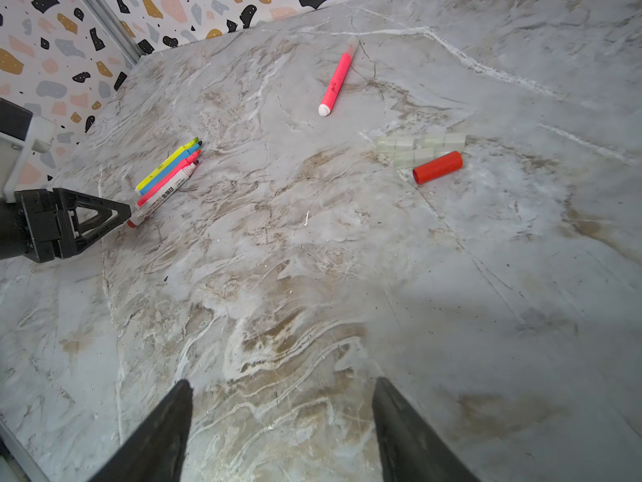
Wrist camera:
Operator: Which direction should a lid resting on the yellow pen @ [193, 141] be shifted in the image to cover the pink pen @ [327, 104] instead, left or right?
Robot: right
Operator: Suppose the picture is shown in a mirror. Does the yellow pen @ [193, 141] then appear on the right?
Robot: yes
